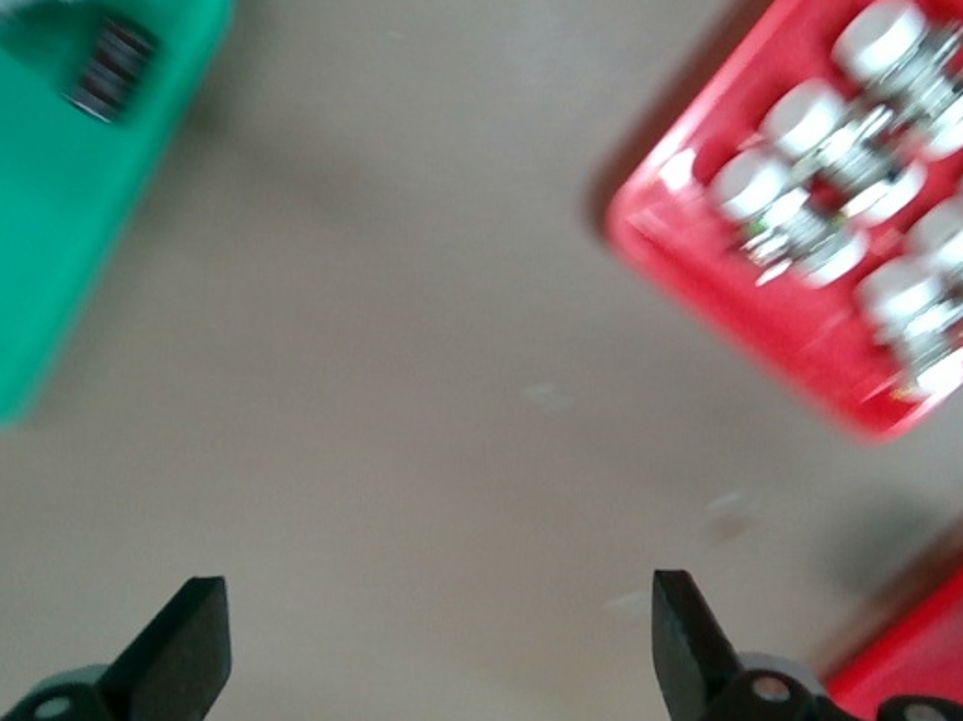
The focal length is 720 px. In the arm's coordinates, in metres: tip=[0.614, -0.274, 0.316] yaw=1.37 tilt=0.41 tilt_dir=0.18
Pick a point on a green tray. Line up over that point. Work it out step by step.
Green tray: at (15, 188)
Going straight down, the gripper lands at: (389, 190)
Gap right in the picture ≈ -0.212 m
Gap up in the picture ≈ 0.017 m
Picture right, in the arm's axes = (cos(yaw), sin(yaw)) = (cos(1.37), sin(1.37)) = (0.199, 0.980)
Picture up, in the arm's axes = (-sin(yaw), cos(yaw)) = (-0.980, 0.199)
Move = gap right × picture right + gap up × picture up = -0.212 × (0.199, 0.980) + 0.017 × (-0.980, 0.199) = (-0.059, -0.204) m
New position = tip + move = (0.614, -0.274) + (-0.059, -0.204) = (0.555, -0.478) m
Distance to move = √((-0.059)² + (-0.204)²) = 0.212 m
Lined up already (within 0.02 m)? 0.212 ≥ 0.02, so no
